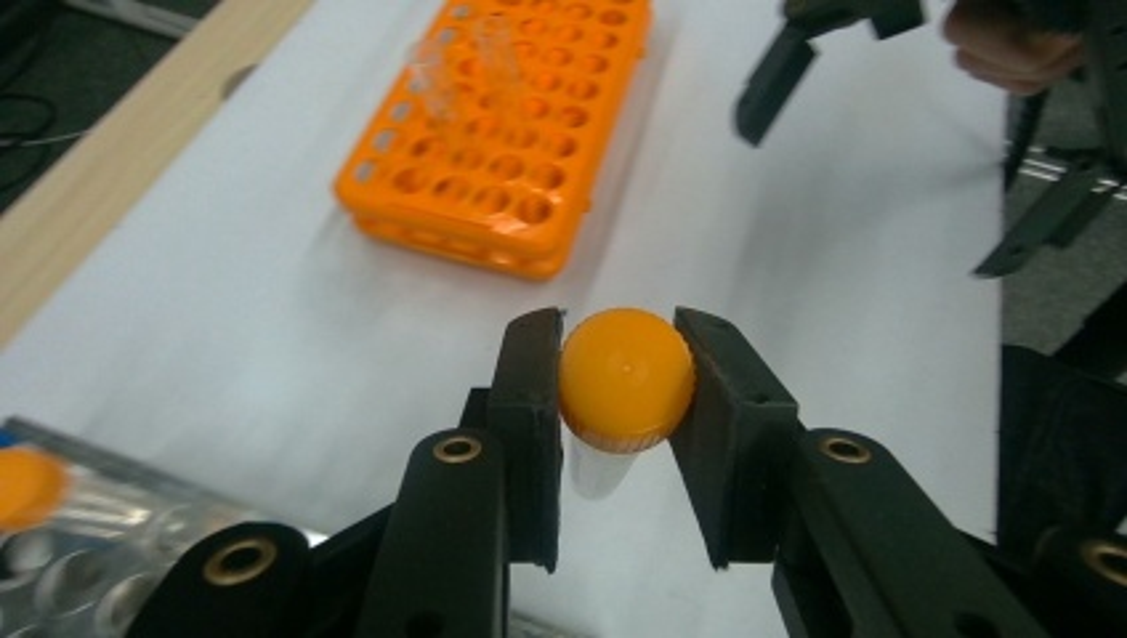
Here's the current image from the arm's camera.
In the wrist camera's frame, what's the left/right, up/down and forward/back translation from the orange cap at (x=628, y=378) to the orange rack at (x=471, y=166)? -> Left by 59 mm, up by 91 mm and forward by 233 mm.
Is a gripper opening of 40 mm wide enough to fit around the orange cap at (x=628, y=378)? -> Yes.
